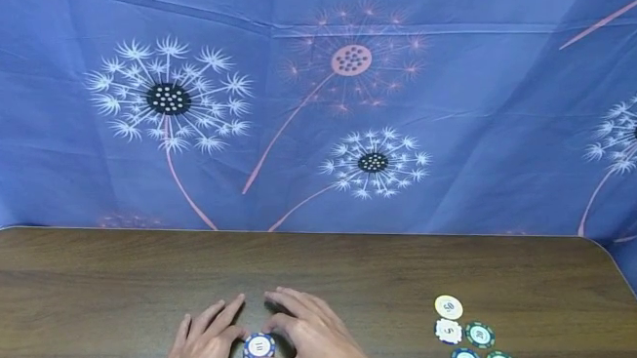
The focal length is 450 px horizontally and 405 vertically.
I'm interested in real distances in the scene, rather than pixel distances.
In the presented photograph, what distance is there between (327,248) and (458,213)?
0.714 feet

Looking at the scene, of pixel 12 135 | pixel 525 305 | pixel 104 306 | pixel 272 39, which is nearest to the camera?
pixel 272 39

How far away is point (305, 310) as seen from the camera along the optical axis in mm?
551

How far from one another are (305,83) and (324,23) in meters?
0.08

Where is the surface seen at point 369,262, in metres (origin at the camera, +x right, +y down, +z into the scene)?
(0.080, 0.146, 0.721)

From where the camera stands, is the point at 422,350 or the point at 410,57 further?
the point at 422,350

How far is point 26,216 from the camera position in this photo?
67.2 centimetres

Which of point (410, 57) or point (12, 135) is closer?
point (410, 57)

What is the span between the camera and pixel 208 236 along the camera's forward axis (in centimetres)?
72.0

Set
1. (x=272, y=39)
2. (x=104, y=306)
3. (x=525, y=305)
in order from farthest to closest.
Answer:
1. (x=525, y=305)
2. (x=104, y=306)
3. (x=272, y=39)

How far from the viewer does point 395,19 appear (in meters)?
0.45

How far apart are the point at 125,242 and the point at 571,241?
75.1 cm

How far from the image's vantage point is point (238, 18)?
1.425 ft

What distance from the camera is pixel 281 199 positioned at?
67.3 cm

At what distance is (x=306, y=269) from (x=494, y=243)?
1.092 ft

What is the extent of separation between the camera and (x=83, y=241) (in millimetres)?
694

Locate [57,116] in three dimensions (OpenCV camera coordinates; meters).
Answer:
(-0.305, -0.080, 0.516)

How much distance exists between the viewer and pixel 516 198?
72.4 cm

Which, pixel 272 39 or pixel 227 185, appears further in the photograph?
pixel 227 185

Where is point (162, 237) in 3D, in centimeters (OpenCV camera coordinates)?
(-24.8, 10.2, 70.6)

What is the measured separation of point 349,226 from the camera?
73.7 cm

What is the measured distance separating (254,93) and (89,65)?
6.93 inches

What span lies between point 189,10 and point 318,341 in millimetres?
410
